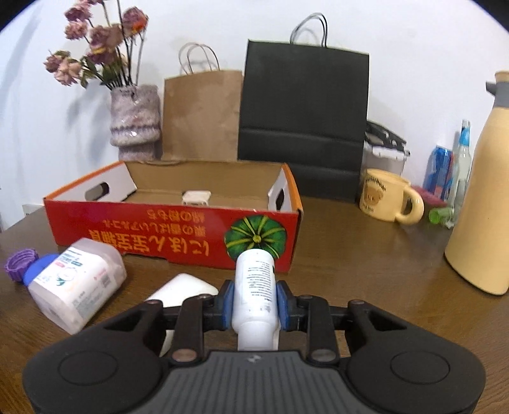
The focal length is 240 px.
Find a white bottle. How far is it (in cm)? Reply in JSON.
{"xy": [255, 321], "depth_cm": 10.5}
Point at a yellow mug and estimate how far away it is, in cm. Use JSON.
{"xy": [386, 191], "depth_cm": 37.8}
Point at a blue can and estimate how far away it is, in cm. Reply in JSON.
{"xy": [435, 183], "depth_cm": 48.8}
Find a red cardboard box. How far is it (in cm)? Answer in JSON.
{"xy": [128, 206], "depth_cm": 21.5}
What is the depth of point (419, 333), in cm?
5.7
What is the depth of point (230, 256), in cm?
23.7
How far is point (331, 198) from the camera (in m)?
0.479
